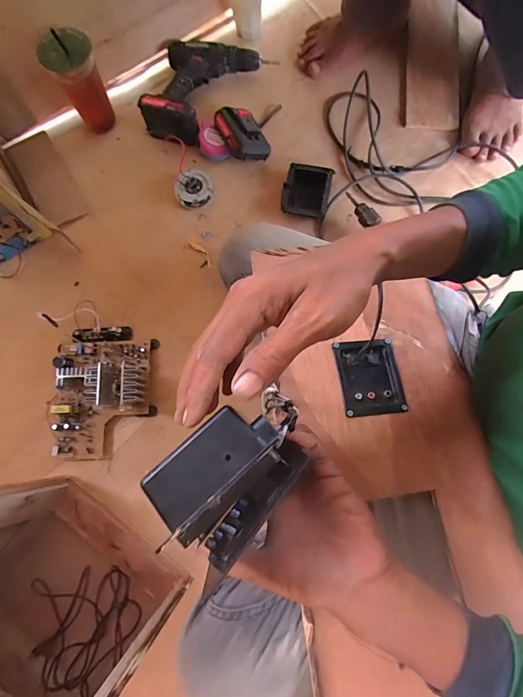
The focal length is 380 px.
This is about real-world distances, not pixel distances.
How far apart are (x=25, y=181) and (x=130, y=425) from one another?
508 mm

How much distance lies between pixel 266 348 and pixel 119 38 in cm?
78.6

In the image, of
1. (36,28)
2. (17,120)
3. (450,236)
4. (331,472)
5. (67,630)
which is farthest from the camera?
(17,120)

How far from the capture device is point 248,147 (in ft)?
2.266

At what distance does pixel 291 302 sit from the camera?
0.778 ft

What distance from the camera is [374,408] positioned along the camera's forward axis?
17.84 inches

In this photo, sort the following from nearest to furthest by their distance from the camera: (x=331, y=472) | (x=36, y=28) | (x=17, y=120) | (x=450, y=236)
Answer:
(x=450, y=236) → (x=331, y=472) → (x=36, y=28) → (x=17, y=120)

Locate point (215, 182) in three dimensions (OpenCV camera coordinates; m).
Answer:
(-0.086, -0.311, 0.713)

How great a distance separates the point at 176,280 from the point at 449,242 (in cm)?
50.5

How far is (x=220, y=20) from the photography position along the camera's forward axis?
776 millimetres

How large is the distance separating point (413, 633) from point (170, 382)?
0.488 m

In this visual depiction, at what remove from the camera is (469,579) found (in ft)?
1.279

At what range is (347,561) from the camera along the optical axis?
0.945 ft

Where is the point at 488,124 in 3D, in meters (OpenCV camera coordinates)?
(0.415, -0.409, 0.694)

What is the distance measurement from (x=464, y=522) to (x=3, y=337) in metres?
0.768

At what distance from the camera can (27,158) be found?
732 millimetres

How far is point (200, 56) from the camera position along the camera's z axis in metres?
0.738

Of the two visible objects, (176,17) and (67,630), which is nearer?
(67,630)

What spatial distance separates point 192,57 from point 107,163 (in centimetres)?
26.5

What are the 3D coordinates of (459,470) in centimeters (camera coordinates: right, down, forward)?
(22.3, 13.7, 42.7)

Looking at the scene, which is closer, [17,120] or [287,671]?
[287,671]

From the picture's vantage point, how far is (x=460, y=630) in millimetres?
291

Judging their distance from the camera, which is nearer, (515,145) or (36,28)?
(36,28)
